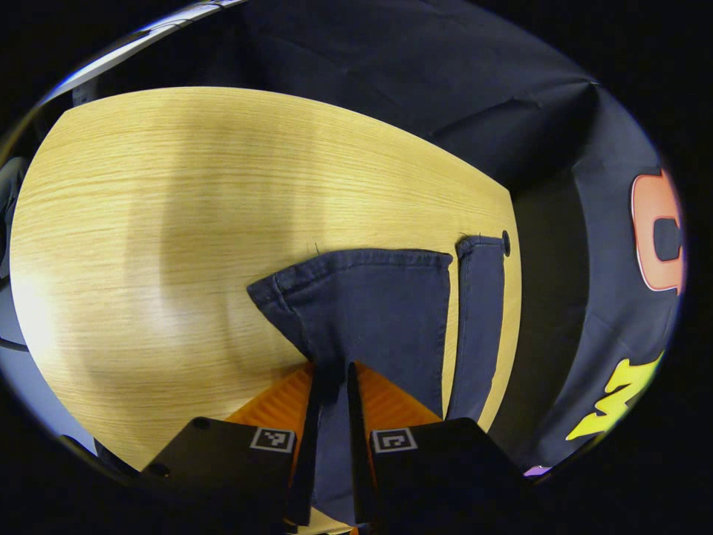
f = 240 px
the spot at (442,260) range from camera = 220 mm
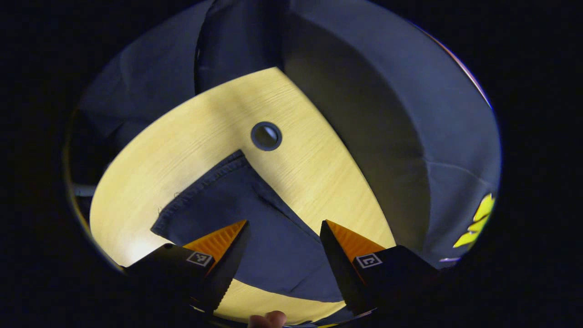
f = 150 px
the spot at (314,114) range from camera = 284 mm
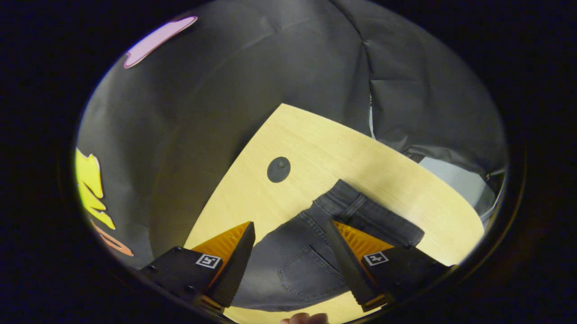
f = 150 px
the spot at (167,164) range from camera = 238 mm
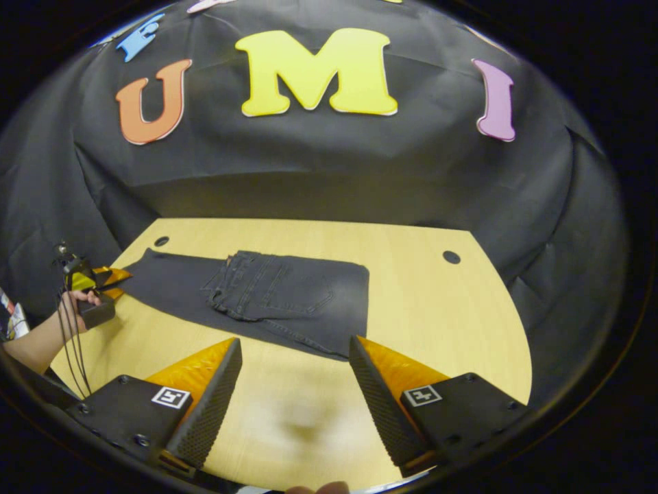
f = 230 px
the spot at (309,136) range from camera = 429 mm
